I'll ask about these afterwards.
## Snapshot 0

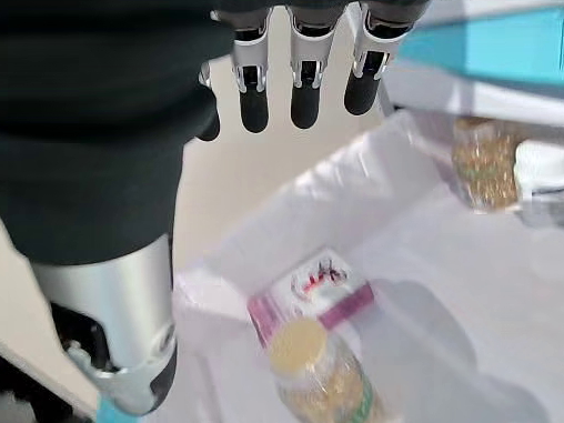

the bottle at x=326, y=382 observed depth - 8 inches
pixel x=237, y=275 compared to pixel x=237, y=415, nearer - pixel x=237, y=415
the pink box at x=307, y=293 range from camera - 12 inches
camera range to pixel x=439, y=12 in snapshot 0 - 10 inches
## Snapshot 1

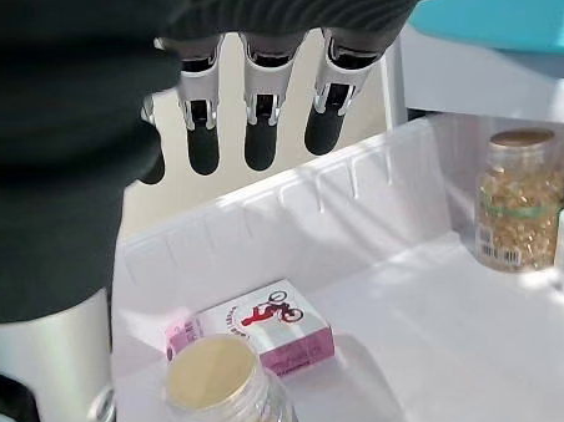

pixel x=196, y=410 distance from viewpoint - 5 inches
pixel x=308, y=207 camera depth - 12 inches
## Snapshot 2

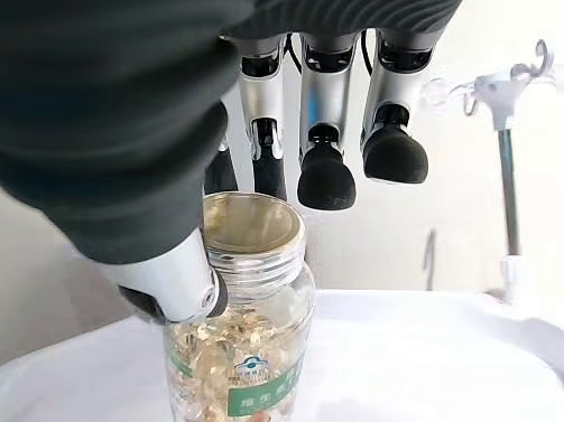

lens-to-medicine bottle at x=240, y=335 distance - 4 inches
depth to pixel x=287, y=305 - 4 inches
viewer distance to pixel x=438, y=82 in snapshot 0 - 12 inches
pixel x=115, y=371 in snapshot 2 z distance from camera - 15 inches
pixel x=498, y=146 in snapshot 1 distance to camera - 11 inches
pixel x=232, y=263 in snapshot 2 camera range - 4 inches
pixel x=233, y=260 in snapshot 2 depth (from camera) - 4 inches
